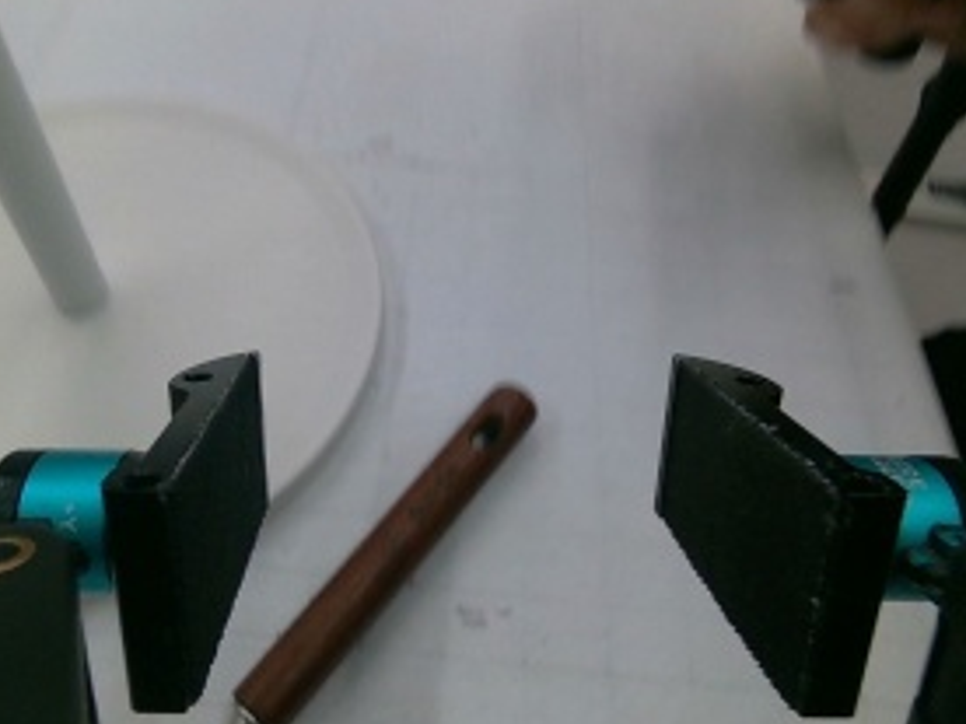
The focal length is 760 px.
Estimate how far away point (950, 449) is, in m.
0.260
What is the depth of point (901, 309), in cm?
29.1
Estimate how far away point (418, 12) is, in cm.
37.8
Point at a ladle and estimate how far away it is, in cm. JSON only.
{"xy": [397, 561], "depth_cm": 21.6}
